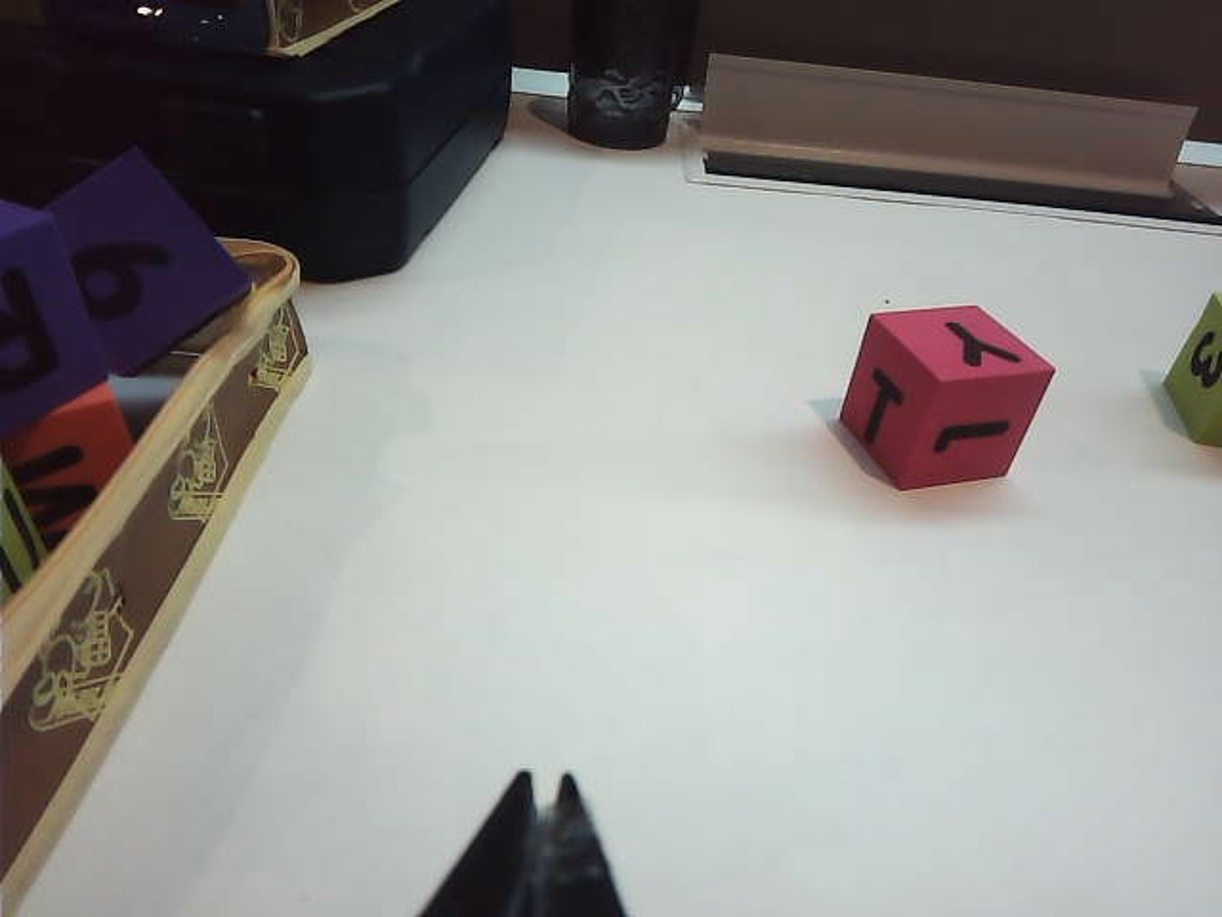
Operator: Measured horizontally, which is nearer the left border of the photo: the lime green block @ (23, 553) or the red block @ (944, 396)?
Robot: The lime green block
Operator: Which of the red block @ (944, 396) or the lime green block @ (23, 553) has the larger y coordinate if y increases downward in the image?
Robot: The lime green block
